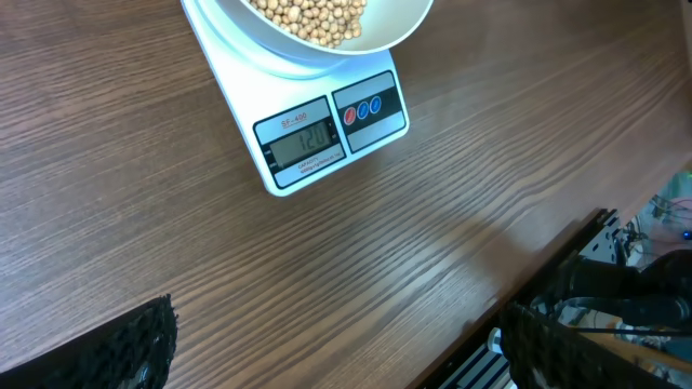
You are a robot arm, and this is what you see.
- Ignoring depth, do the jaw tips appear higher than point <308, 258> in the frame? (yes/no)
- no
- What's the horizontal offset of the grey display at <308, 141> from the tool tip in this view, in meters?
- left: 0.030 m
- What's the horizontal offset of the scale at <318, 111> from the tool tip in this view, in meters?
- left: 0.022 m
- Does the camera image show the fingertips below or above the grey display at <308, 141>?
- below
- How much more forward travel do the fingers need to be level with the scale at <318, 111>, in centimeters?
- 21.3 cm
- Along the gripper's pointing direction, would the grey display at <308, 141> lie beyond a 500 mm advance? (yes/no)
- no
